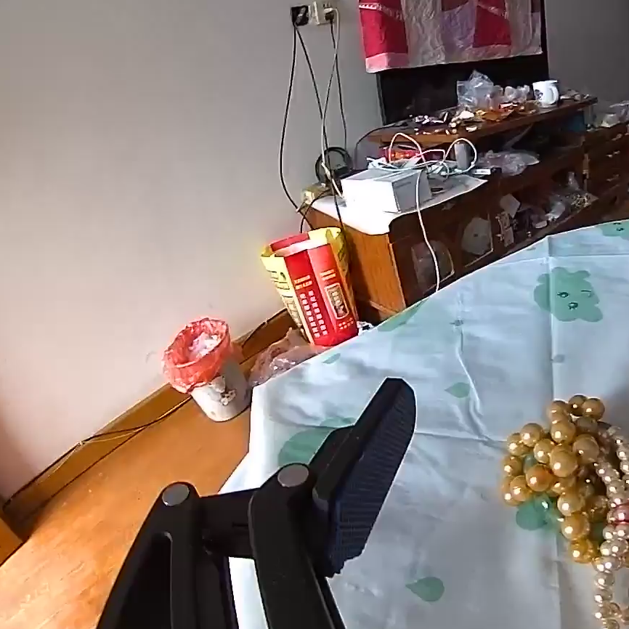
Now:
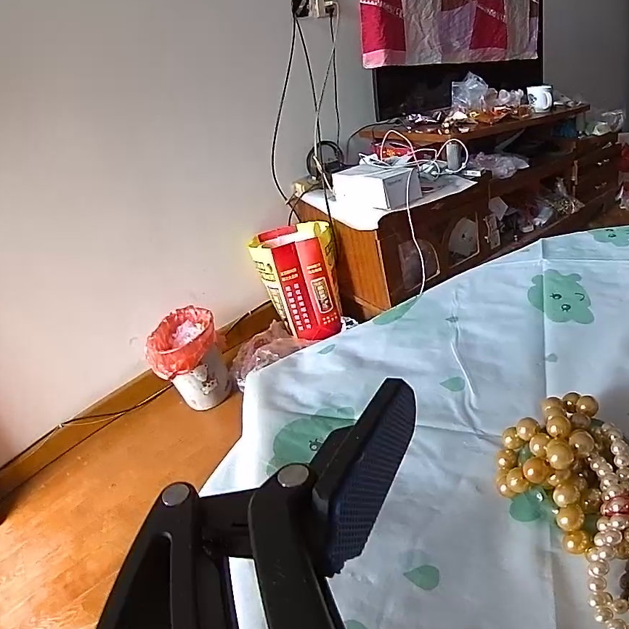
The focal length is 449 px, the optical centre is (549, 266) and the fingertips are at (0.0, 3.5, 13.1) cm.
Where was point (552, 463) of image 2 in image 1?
[555, 470]
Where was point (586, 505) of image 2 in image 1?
[592, 513]
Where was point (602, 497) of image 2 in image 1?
[608, 504]
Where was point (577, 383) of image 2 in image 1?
[584, 384]
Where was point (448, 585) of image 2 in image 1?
[452, 596]
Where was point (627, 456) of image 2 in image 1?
out of view
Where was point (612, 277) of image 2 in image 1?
[620, 272]
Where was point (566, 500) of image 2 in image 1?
[570, 509]
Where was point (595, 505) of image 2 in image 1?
[601, 512]
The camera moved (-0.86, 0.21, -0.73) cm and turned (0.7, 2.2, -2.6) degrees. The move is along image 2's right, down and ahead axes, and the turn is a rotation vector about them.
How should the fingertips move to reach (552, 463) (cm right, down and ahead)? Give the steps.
In image 1: (555, 470)
Lens distortion: noticeable, but triangulation still works here
Corrected for the turn = (555, 470) rotated by (-0.7, -2.2, 2.6) degrees = (528, 476)
Disparity in x = 528 - 552 = -24 px
Pixels from centre = 528 - 549 = -21 px
Depth = (focal length · move right - pixels from centre · move ahead) / disparity = (449 · (-0.86) - (-21) · (-0.73)) / (-24) = (-386.14 - 15.33) / (-24) = -401.47 / (-24) = 16.7 cm
Right of the camera ≈ 0.1 cm
Down from the camera ≈ 7.8 cm
From the fingertips = (right, down, depth) - fingertips = (0.1, 7.8, 16.7) - (0.0, 3.5, 13.1) = (0.1, 4.3, 3.6) cm
Would closing now pinch that exact spot? no
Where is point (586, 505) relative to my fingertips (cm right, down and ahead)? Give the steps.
In image 1: (592, 513)
Lens distortion: noticeable, but triangulation still works here
Corrected for the turn = (592, 513) rotated by (-0.7, -2.2, 2.6) degrees = (563, 521)
Disparity in x = 563 - 586 = -23 px
Pixels from centre = 563 - 549 = 14 px
Depth = (focal length · move right - pixels from centre · move ahead) / disparity = (449 · (-0.86) - 14 · (-0.73)) / (-23) = (-386.14 - (-10.22)) / (-23) = -375.92 / (-23) = 16.3 cm
Right of the camera ≈ 1.5 cm
Down from the camera ≈ 9.7 cm
From the fingertips = (right, down, depth) - fingertips = (1.5, 9.7, 16.3) - (0.0, 3.5, 13.1) = (1.5, 6.2, 3.2) cm
Would closing now pinch that exact spot? no
